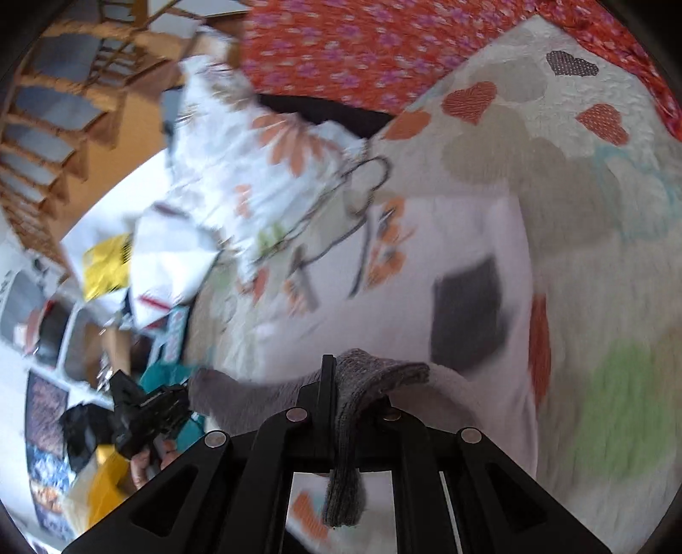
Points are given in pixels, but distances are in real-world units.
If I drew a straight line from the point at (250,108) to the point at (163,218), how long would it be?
Somewhere around 0.615 m.
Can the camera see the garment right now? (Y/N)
Y
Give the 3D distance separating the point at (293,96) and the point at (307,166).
0.151 m
